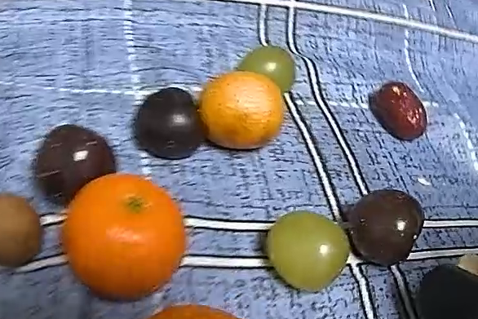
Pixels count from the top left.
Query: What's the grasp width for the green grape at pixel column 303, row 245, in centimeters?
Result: 2.5cm
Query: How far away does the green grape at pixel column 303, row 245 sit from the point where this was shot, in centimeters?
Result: 14.8cm
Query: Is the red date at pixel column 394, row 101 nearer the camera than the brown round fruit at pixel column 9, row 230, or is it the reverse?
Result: the brown round fruit
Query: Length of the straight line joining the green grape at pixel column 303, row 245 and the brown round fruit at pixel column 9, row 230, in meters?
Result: 0.086m
